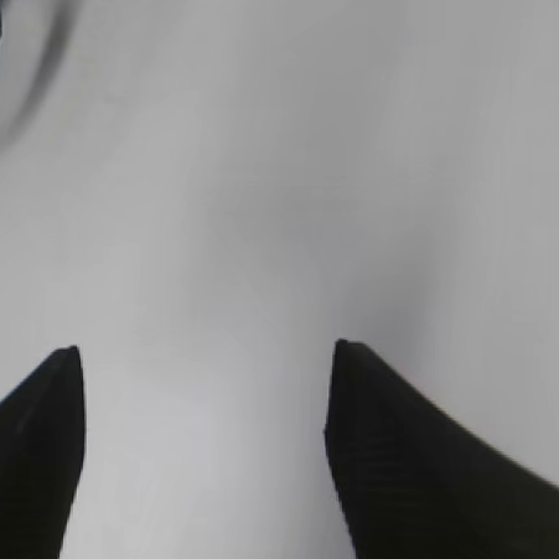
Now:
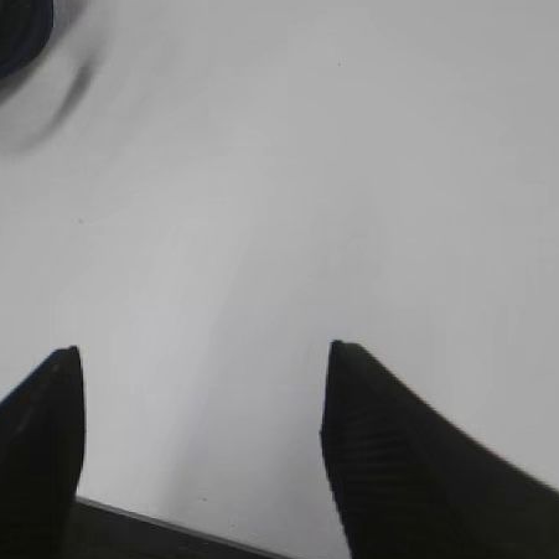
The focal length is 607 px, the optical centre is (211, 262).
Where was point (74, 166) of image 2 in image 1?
[58, 181]
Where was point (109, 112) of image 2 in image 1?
[98, 89]
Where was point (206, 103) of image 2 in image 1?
[224, 71]
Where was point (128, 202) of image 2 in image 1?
[125, 235]
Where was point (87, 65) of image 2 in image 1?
[65, 4]
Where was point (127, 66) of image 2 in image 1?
[118, 5]
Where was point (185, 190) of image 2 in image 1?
[194, 216]
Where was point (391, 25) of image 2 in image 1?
out of view
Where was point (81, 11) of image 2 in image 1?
out of view
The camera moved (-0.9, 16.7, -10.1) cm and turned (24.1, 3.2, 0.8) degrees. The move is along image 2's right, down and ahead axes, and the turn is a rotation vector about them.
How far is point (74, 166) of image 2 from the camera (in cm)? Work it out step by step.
Same point in image 1: (58, 181)
Lens distortion: small
Corrected for the turn = (58, 181) rotated by (-24.1, -3.2, -0.8) degrees = (16, 445)
Shift in y = 445 - 166 = 279 px
Pixels from centre = 445 - 262 = 183 px
Depth = (focal length · move down - pixels from centre · move ahead) / shift = (607 · 16.7 - 183 · (-10.1)) / 279 = (10136.9 - (-1848.3)) / 279 = 11985.2 / 279 = 43.0 cm
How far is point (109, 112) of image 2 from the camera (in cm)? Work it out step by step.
Same point in image 1: (98, 89)
Lens distortion: small
Corrected for the turn = (98, 89) rotated by (-24.1, -3.2, -0.8) degrees = (65, 351)
Shift in y = 351 - 112 = 239 px
Pixels from centre = 351 - 262 = 89 px
Depth = (focal length · move down - pixels from centre · move ahead) / shift = (607 · 16.7 - 89 · (-10.1)) / 239 = (10136.9 - (-898.9)) / 239 = 11035.8 / 239 = 46.2 cm
